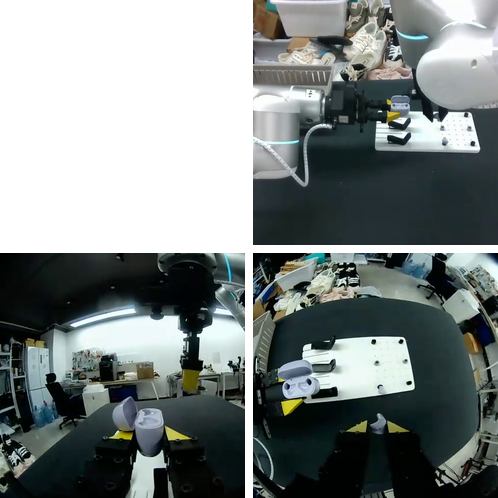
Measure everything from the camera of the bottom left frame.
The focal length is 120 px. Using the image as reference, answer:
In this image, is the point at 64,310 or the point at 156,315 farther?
the point at 64,310

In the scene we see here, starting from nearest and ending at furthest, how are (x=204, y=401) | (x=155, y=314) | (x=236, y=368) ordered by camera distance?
(x=155, y=314), (x=204, y=401), (x=236, y=368)

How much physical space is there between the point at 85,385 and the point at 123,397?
3.187 feet

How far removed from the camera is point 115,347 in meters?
3.318

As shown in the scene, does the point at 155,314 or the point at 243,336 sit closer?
the point at 155,314

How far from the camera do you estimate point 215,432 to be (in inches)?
9.33

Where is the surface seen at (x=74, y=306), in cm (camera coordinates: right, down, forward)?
(-157.0, -207.0, 308.1)

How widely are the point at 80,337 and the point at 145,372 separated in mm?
2447

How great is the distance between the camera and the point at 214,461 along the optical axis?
143 millimetres

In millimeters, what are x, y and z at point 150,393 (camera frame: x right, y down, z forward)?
(728, 478, 3110)

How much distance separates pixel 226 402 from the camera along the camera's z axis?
0.416 meters

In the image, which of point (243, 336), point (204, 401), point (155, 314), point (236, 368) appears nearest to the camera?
point (155, 314)

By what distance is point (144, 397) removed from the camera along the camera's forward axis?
315.7cm

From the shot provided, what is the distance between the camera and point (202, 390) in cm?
254.6

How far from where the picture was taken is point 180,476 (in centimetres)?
5.2

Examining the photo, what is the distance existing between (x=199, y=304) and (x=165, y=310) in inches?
1.94

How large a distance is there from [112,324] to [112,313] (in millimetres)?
559

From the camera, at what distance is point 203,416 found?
353mm

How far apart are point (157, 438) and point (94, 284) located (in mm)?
3432

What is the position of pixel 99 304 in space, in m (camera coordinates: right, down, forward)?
(-0.749, -1.978, 2.986)

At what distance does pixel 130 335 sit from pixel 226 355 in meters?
2.827

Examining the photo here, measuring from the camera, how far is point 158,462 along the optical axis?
189mm

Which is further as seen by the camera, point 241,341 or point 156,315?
point 241,341
